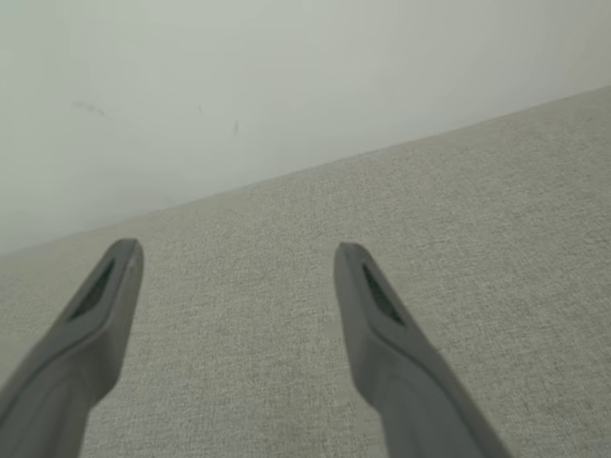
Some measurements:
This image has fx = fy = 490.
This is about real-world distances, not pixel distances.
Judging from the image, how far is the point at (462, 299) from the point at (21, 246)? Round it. 24 in
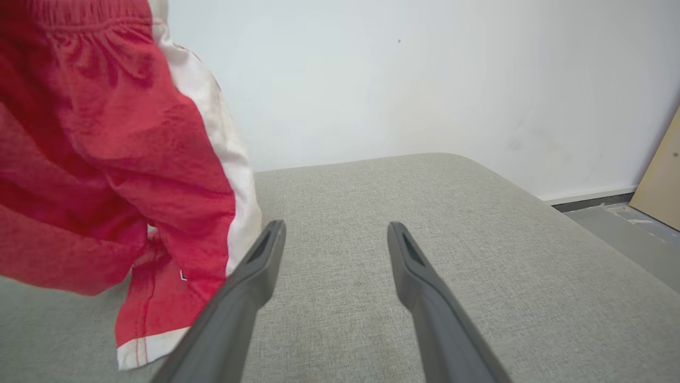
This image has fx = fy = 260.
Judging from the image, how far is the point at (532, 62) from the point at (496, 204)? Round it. 20 in
